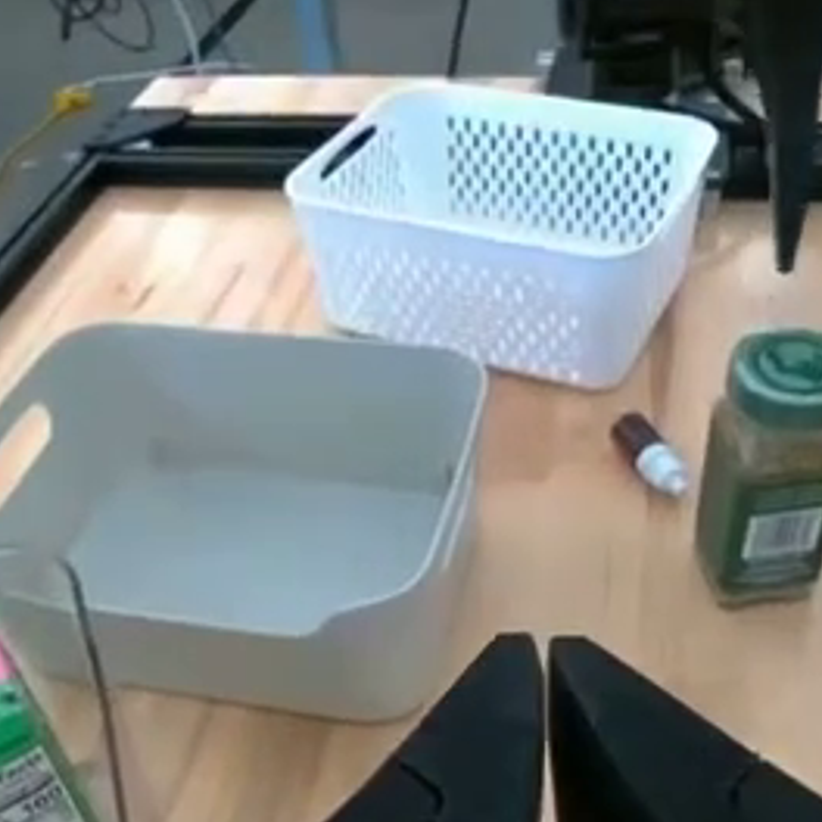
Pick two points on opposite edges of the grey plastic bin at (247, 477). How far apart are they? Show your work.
True size ≈ 15.5 cm
Edge pixels: (177, 689), (215, 330)
Apparent size = √((215 - 177)² + (689 - 330)²) = 361 px
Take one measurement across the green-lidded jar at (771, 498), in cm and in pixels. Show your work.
True size ≈ 10.8 cm
Edge pixels: (755, 598), (800, 331)
Apparent size = √((800 - 755)² + (598 - 331)²) = 271 px
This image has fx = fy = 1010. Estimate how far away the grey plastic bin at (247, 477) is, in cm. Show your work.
Depth = focal length × true size / apparent size = 1010 × 15.5 / 361 = 43.4 cm
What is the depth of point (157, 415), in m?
0.47
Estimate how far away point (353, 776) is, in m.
0.37
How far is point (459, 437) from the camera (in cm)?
43.3
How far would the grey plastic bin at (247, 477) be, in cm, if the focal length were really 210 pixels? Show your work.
Depth = focal length × true size / apparent size = 210 × 15.5 / 361 = 9.0 cm
